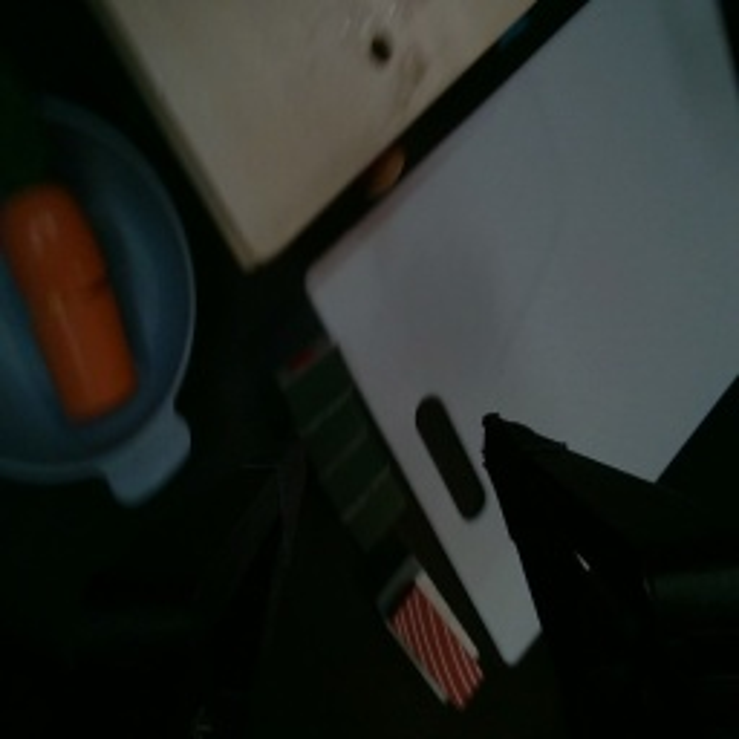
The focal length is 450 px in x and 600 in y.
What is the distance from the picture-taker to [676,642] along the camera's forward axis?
7.0cm

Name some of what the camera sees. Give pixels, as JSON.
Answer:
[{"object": "sushi", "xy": [428, 627]}, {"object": "blue bowl", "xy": [154, 278]}]
